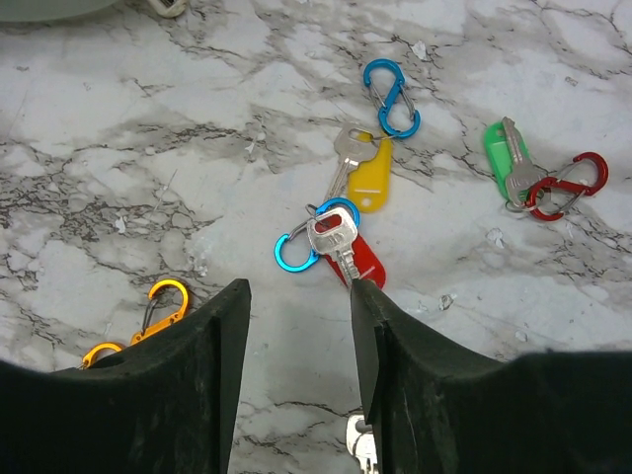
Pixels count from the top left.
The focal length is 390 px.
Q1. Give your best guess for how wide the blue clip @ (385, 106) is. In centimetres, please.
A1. 1.9

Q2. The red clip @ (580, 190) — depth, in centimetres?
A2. 20.9

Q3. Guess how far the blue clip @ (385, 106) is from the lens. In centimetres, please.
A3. 22.2

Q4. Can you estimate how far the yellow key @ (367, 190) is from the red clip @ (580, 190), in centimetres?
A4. 11.5

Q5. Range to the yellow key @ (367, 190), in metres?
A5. 0.214

